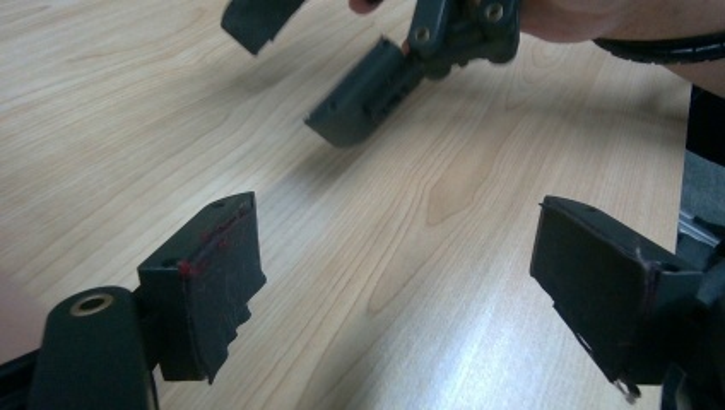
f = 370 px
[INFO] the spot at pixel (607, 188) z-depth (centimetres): 24
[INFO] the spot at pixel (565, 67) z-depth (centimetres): 32
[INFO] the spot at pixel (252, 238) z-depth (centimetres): 9
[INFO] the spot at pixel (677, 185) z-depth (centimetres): 25
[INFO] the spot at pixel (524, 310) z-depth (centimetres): 18
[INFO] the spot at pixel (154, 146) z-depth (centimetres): 19
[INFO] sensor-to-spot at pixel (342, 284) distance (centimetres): 17
